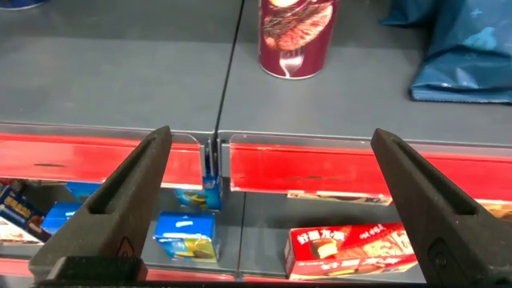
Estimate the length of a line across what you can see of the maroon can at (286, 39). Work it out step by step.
Real span ~ 6.6 cm
Edges: (259, 39), (330, 39)
Apparent span = 330 - 259 = 71 px
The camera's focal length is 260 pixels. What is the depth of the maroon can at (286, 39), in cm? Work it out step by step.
Depth = focal length * real span / apparent span = 260 * 6.6 / 71 = 24.2 cm
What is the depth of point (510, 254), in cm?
6.4
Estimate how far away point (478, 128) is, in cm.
22.0
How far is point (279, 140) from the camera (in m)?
0.210
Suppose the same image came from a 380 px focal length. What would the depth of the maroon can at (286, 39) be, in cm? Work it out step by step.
Depth = focal length * real span / apparent span = 380 * 6.6 / 71 = 35.3 cm
